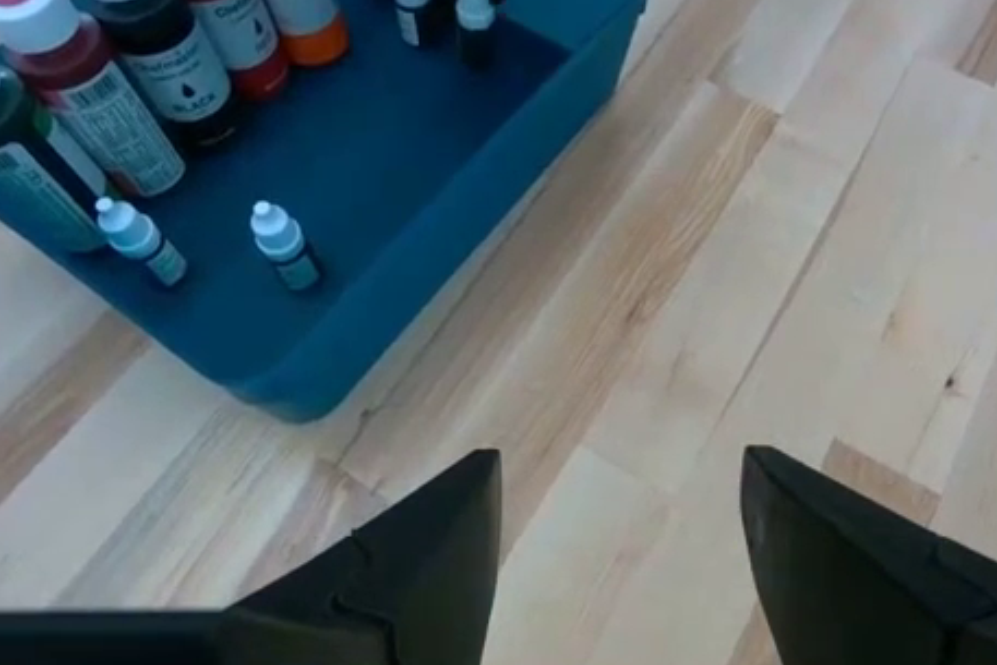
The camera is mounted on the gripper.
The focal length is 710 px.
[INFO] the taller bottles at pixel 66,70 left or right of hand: left
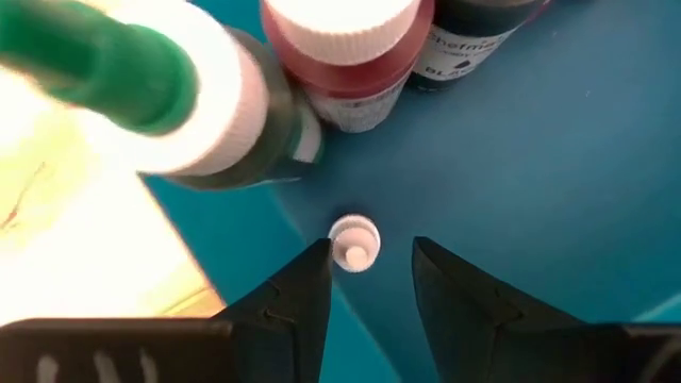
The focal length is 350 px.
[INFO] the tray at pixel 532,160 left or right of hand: right
